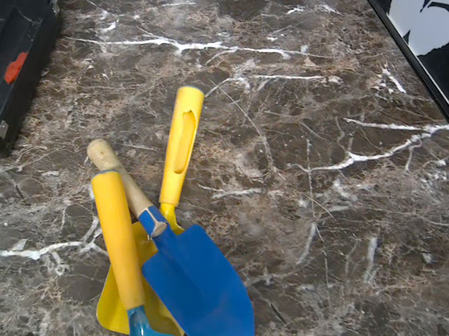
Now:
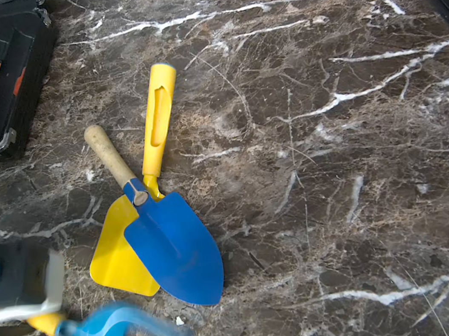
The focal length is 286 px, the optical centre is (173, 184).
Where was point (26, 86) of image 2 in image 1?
[26, 75]
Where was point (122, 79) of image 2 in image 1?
[135, 91]
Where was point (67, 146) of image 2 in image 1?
[66, 153]
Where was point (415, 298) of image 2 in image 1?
out of view
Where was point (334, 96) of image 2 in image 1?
[349, 155]
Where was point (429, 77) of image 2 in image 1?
[428, 154]
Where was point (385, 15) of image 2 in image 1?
[390, 90]
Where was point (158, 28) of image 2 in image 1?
[178, 47]
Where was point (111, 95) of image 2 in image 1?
[122, 106]
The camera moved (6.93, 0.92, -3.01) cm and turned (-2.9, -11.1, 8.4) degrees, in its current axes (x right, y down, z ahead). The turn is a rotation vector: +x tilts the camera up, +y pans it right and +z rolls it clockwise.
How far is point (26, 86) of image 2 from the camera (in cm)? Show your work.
Match in image 1: (26, 75)
Lens distortion: small, but non-square pixels can throw off triangulation
Estimated depth ≈ 34.6 cm
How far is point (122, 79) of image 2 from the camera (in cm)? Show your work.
Match in image 1: (135, 91)
Lens distortion: small, but non-square pixels can throw off triangulation
Estimated depth ≈ 35.7 cm
